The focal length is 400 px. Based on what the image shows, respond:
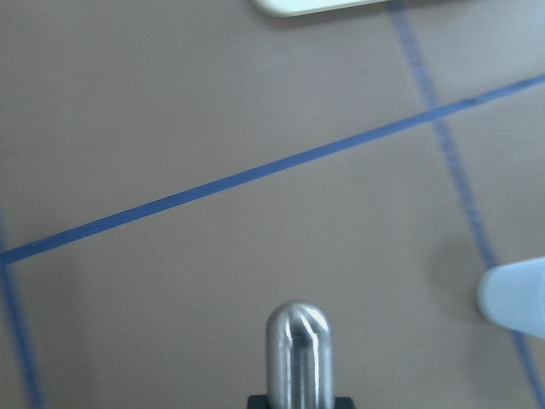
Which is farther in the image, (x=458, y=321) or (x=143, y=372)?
(x=458, y=321)

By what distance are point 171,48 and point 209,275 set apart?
0.202m

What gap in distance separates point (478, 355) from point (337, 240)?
0.572 ft

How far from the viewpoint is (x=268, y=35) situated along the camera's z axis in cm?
37.8

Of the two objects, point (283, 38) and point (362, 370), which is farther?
point (283, 38)

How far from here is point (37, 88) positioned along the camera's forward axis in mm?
320

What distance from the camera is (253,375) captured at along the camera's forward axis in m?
0.323

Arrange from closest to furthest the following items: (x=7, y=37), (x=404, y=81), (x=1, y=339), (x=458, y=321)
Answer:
(x=1, y=339)
(x=7, y=37)
(x=458, y=321)
(x=404, y=81)

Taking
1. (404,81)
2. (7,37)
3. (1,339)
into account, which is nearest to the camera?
(1,339)

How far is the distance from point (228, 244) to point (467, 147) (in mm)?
268

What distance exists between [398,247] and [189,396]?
0.223 meters

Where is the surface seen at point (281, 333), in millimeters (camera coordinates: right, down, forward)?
(3, 42, 130)

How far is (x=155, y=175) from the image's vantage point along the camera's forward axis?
0.330m

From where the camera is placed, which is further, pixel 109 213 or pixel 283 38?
pixel 283 38

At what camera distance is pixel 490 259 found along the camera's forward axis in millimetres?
396

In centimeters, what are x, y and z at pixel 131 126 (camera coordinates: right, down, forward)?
(-11.8, -6.7, 33.2)

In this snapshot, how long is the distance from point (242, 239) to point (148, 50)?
0.605 feet

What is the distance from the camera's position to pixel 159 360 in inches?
12.10

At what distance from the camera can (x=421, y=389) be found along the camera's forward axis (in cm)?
35.4

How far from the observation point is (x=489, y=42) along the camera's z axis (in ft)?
1.455

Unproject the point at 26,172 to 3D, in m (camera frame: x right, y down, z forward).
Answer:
(-0.192, -0.027, 0.308)

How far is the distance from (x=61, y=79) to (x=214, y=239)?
7.15 inches

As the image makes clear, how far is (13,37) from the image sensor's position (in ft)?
1.056
